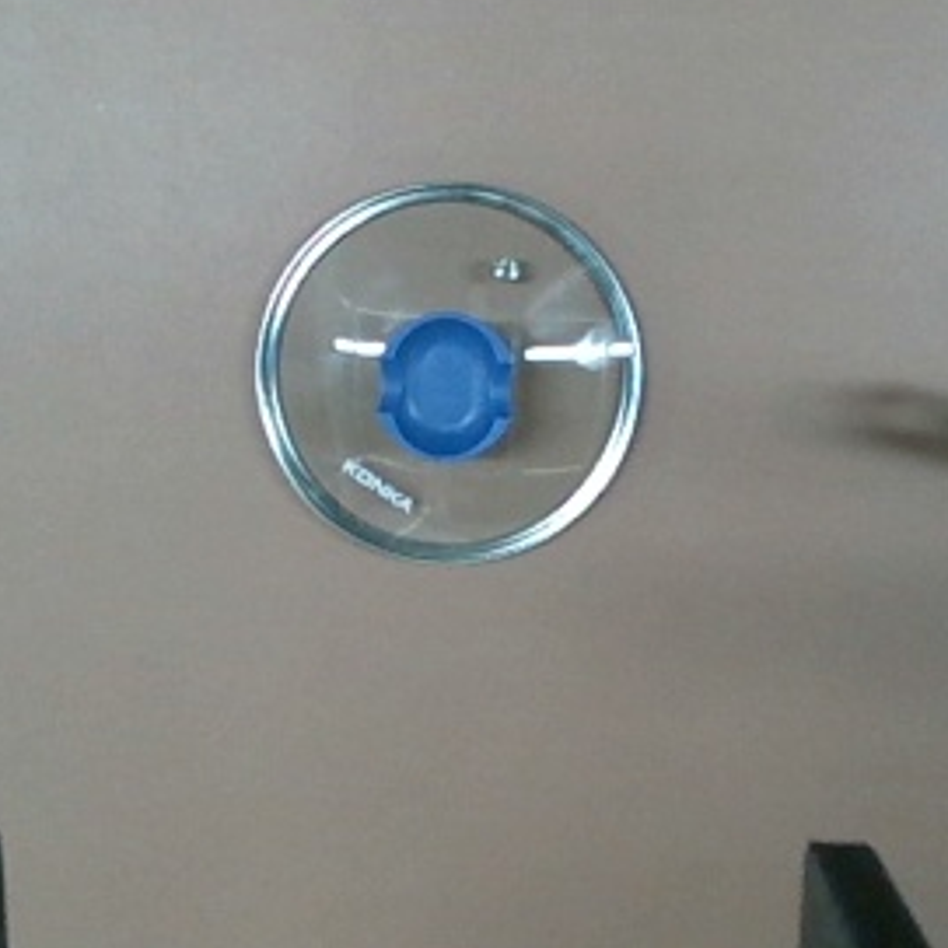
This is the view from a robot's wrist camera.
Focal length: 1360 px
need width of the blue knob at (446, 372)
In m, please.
Around 0.053 m
